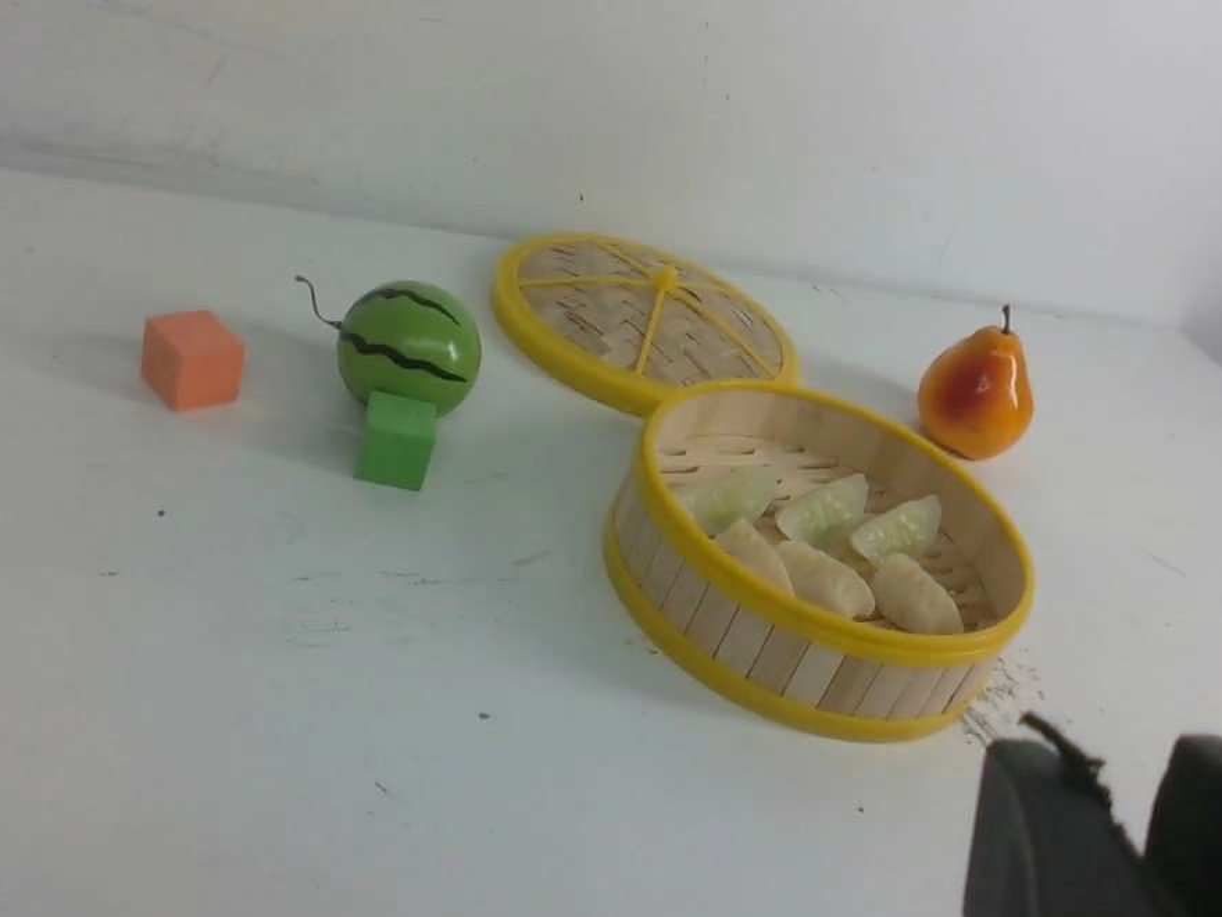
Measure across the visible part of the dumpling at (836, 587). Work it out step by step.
Actual span ≈ 5.1 cm
Opposite edges: (781, 560), (874, 607)
Span in the image = √((874 - 781)² + (607 - 560)²) = 104 px
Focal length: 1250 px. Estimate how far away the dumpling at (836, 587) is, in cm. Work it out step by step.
Distance = focal length · actual span / span in the image = 1250 · 5.1 / 104 = 61.3 cm
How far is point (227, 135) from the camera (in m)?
0.83
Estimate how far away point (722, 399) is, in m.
0.72
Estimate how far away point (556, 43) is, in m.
0.86
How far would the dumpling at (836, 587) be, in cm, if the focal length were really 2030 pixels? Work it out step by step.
Distance = focal length · actual span / span in the image = 2030 · 5.1 / 104 = 99.5 cm
